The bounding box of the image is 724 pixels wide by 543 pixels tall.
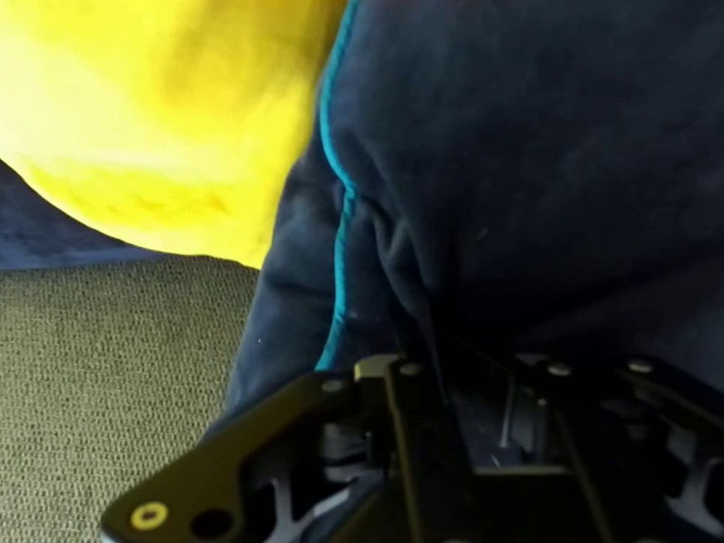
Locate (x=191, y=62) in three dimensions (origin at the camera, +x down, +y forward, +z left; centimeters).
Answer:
(-6.2, 16.2, 5.1)

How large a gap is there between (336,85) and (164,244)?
0.124 metres

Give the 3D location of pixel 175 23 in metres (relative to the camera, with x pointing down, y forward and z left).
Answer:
(-0.070, 0.153, 0.052)

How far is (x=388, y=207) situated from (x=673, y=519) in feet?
0.271

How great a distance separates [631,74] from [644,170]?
0.020 meters

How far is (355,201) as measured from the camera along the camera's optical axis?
13.6 centimetres

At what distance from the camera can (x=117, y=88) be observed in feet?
0.544

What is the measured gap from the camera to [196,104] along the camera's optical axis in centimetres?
17.3

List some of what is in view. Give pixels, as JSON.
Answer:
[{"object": "teal piping", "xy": [339, 256]}]

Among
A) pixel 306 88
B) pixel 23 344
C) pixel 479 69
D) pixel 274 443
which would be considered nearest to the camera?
pixel 274 443

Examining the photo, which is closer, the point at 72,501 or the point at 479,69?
the point at 479,69

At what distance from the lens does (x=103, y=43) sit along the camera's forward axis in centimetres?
15.5

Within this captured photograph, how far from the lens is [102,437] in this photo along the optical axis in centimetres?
28.5

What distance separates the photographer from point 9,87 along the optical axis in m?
0.170

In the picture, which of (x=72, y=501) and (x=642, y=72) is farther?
(x=72, y=501)

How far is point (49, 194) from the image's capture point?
0.222 meters

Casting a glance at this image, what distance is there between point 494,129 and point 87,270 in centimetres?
27.9

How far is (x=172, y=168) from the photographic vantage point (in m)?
0.198
